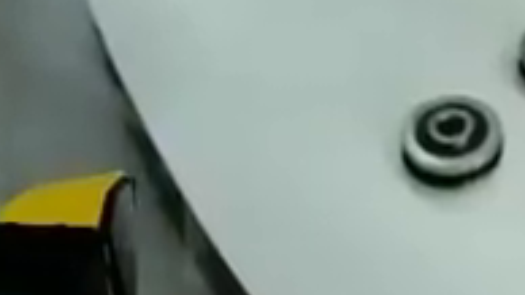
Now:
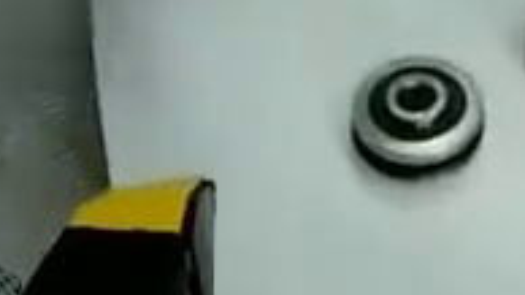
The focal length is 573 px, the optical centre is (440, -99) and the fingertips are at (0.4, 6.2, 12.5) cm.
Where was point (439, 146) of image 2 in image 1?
[476, 158]
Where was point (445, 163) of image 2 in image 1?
[481, 170]
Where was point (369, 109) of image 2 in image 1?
[416, 139]
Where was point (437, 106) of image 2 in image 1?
[467, 130]
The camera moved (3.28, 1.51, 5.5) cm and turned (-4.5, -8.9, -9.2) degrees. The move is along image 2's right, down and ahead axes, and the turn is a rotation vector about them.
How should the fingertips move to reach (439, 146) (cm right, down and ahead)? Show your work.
Same point in image 1: (476, 158)
Lens distortion: significant, but it mostly cancels in the depth
Without the rotation = (476, 158) rotated by (4.5, 8.9, 9.2) degrees = (526, 119)
Parallax in x = 526 - 439 = 87 px
Pixels from centre = 526 - 440 = 86 px
Depth = (focal length × move right - pixels from centre × move ahead) / parallax = (573 × 3.28 - 86 × 5.5) / 87 = (1879.44 - 473) / 87 = 1406.44 / 87 = 16.2 cm
Right of the camera ≈ 0.0 cm
Down from the camera ≈ 7.4 cm
Offset = (right, down, depth) - fingertips = (0.0, 7.4, 16.2) - (0.4, 6.2, 12.5) = (-0.4, 1.2, 3.7) cm
Between the fingers? no
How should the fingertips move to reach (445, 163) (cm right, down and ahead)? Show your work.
Same point in image 1: (481, 170)
Lens distortion: significant, but it mostly cancels in the depth
Without the rotation = (481, 170) rotated by (4.5, 8.9, 9.2) degrees = (529, 131)
Parallax in x = 529 - 445 = 84 px
Pixels from centre = 529 - 440 = 89 px
Depth = (focal length × move right - pixels from centre × move ahead) / parallax = (573 × 3.28 - 89 × 5.5) / 84 = (1879.44 - 489.5) / 84 = 1389.94 / 84 = 16.5 cm
Right of the camera ≈ 0.2 cm
Down from the camera ≈ 8.2 cm
Offset = (right, down, depth) - fingertips = (0.2, 8.2, 16.5) - (0.4, 6.2, 12.5) = (-0.2, 2.0, 4.0) cm
Between the fingers? no
